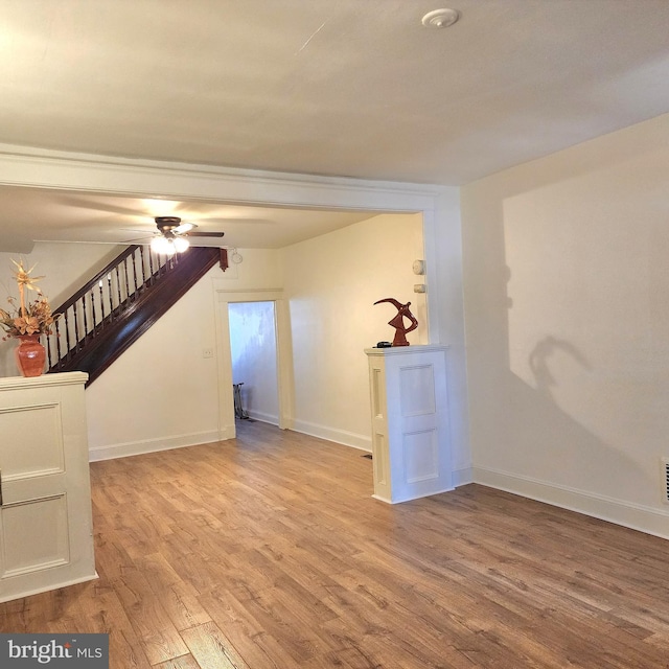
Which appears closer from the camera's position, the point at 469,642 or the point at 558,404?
the point at 469,642

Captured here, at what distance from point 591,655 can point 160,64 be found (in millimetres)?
3086

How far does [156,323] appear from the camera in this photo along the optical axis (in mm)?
7145

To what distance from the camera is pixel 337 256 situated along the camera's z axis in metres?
6.88

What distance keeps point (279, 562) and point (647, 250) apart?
3062 millimetres

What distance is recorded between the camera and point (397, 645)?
2.53 meters

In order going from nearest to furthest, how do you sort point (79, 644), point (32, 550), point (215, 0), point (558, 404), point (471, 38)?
point (215, 0) < point (471, 38) < point (79, 644) < point (32, 550) < point (558, 404)

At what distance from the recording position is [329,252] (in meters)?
7.02

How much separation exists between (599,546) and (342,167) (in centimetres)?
307

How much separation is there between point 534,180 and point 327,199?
161cm

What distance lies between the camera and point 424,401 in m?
4.79

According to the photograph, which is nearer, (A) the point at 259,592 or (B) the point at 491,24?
(B) the point at 491,24

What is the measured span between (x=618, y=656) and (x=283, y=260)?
21.2 feet

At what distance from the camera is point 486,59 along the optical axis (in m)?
2.44

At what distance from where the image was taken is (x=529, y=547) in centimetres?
354

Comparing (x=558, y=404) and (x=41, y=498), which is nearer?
(x=41, y=498)

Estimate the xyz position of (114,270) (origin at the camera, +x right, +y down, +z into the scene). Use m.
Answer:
(-2.83, -0.83, 7.18)

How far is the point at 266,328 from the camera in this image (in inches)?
345

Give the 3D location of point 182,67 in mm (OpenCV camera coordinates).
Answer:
(-643, -1129, 2361)

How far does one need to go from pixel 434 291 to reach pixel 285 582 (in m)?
2.74

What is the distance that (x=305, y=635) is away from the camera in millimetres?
2664

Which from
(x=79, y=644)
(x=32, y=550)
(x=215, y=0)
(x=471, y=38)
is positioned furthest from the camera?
(x=32, y=550)

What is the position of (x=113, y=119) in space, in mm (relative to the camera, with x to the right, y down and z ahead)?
(-1152, -1120, 2912)
